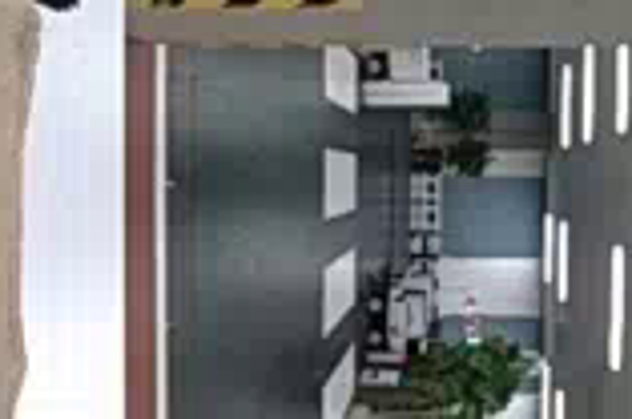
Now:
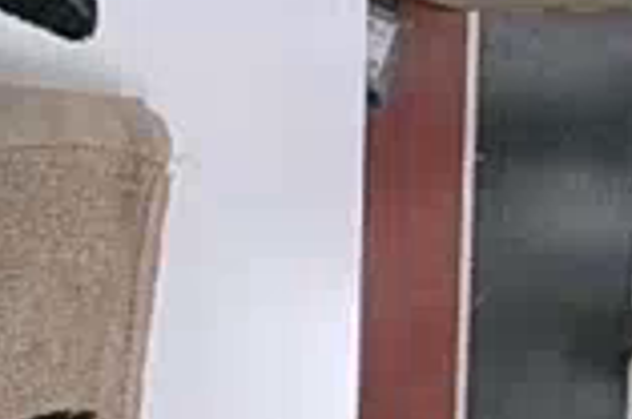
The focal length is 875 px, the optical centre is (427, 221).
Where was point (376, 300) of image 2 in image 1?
hidden
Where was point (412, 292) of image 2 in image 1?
hidden
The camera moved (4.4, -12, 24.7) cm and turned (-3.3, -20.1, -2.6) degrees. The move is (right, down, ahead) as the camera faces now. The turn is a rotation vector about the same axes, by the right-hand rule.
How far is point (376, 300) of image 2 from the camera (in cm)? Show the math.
In image 1: hidden, so can't triangulate
Depth ≈ 247.3 cm
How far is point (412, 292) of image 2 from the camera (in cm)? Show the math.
In image 1: hidden, so can't triangulate
Depth ≈ 269.9 cm
